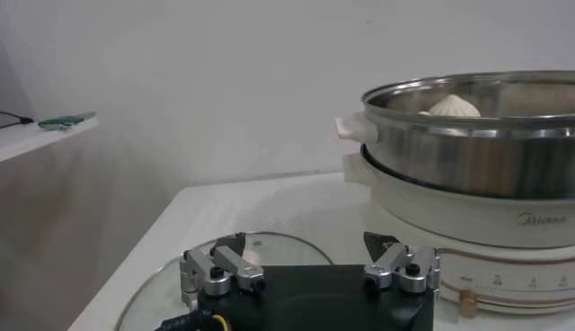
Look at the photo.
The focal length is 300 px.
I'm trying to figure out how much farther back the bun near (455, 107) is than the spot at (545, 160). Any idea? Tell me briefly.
Estimated 18.5 cm.
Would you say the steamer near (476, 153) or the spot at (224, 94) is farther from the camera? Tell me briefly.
the spot at (224, 94)
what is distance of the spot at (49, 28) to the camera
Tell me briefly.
Estimated at 61.5 cm.
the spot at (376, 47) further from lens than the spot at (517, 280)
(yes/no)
Yes.
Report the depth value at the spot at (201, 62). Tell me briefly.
It's about 63.5 cm away.
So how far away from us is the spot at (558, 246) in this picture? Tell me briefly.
It's roughly 26.0 cm from the lens.
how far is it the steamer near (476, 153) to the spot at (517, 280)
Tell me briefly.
Somewhere around 13.4 cm.
